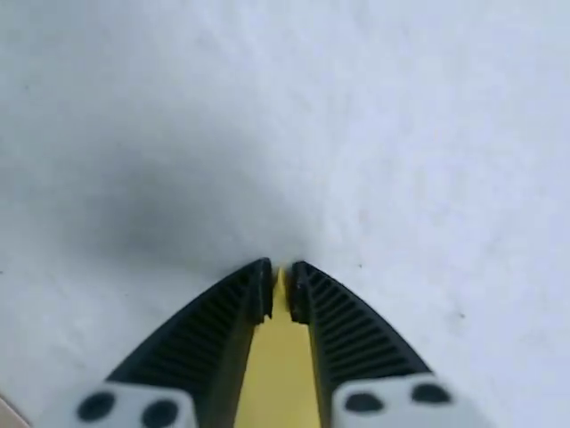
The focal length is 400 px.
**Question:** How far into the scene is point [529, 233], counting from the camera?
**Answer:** Point [529, 233] sits 5.0 inches from the camera.

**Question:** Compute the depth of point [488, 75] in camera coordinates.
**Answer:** The camera sees point [488, 75] at a depth of 4.3 inches.

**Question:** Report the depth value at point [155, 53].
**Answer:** Point [155, 53] appears at a camera distance of 4.3 inches.

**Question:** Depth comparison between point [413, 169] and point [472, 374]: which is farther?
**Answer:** Between point [413, 169] and point [472, 374], the one lying at greater depth is point [472, 374].

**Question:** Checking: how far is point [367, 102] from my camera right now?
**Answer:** As far as I can tell, point [367, 102] is 4.4 inches from the camera.

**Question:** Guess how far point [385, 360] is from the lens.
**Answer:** Point [385, 360] is at a depth of 3.4 inches.

